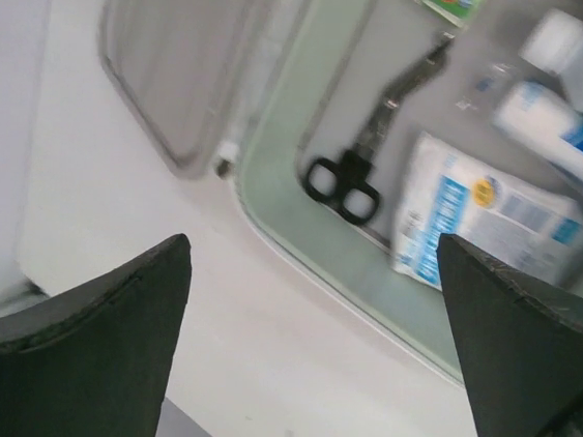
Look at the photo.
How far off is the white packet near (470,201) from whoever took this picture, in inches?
The white packet near (470,201) sits about 10.9 in away.
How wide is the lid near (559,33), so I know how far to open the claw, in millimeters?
Close to 22 mm.
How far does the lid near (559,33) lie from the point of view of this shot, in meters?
About 0.221 m from the camera.
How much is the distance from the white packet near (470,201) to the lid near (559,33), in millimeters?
Best guess: 105 mm.
